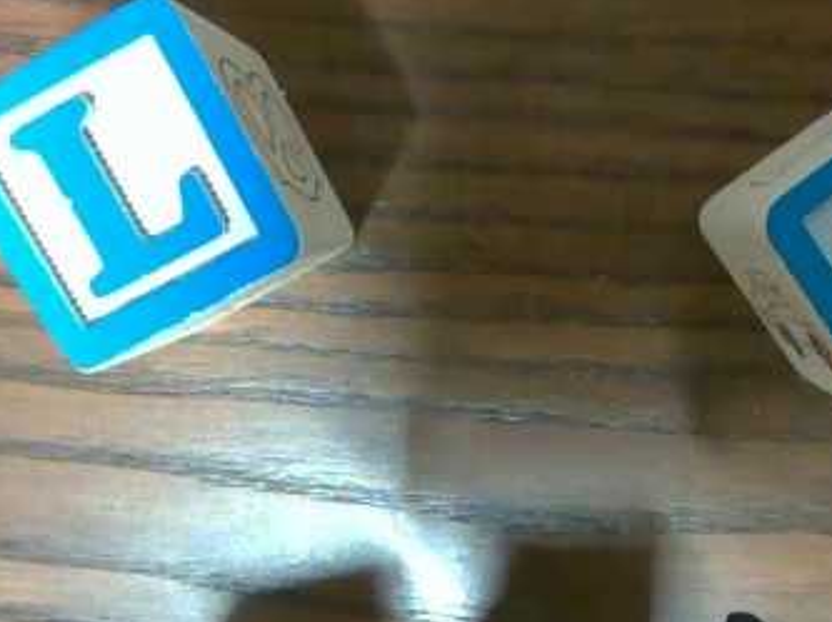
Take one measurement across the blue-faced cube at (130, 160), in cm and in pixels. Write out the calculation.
True span ≈ 3.1 cm
Edges: (63, 44), (222, 316)
Span in pixels = √((222 − 63)² + (316 − 44)²) = 315 px
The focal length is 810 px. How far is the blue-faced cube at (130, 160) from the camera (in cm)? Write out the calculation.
Depth = focal length × true span ÷ span in pixels = 810 × 3.1 ÷ 315 = 8.0 cm
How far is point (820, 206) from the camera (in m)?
0.08
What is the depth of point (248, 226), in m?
0.09
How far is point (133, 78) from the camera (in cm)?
8.1
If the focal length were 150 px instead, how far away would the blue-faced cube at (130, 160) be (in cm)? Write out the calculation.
Depth = focal length × true span ÷ span in pixels = 150 × 3.1 ÷ 315 = 1.5 cm
